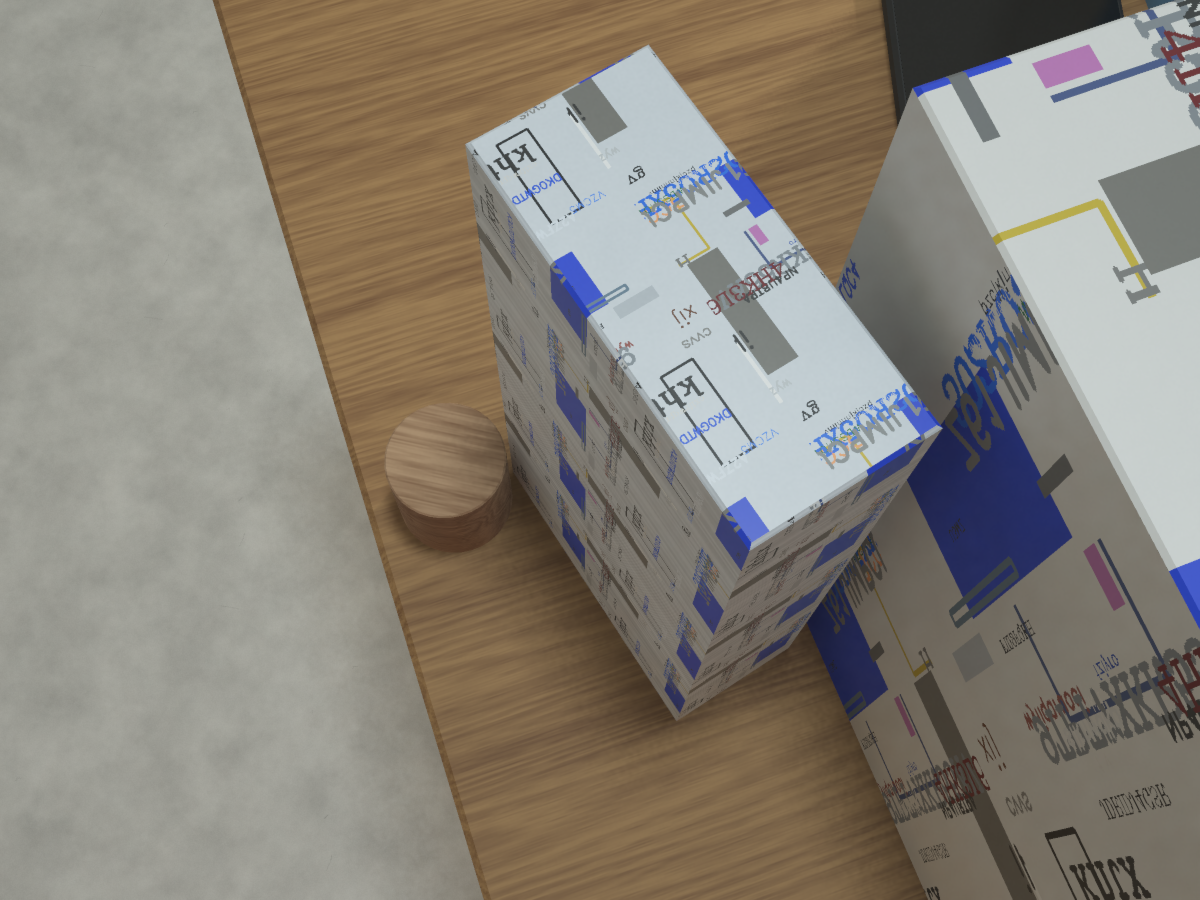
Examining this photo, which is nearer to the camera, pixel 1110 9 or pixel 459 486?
pixel 459 486

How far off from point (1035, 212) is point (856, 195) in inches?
9.58

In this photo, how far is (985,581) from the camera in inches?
9.92

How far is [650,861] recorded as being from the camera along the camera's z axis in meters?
0.375

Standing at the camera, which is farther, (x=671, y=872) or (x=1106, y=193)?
(x=671, y=872)

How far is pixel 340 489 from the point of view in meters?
1.291

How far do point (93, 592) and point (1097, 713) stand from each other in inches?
45.79

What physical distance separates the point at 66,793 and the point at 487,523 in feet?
3.132

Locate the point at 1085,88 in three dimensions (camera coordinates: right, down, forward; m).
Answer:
(0.072, -0.054, 0.210)

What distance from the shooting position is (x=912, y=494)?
27.3 centimetres

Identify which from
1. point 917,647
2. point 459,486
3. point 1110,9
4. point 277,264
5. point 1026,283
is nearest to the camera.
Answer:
point 1026,283

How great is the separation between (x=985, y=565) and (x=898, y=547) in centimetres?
4.4

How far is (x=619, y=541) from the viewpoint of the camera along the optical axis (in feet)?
1.034

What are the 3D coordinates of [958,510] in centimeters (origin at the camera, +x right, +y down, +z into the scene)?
(6.4, 1.1, 25.3)

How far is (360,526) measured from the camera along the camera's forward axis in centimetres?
127.9

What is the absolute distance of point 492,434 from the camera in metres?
0.376

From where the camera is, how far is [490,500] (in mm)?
373

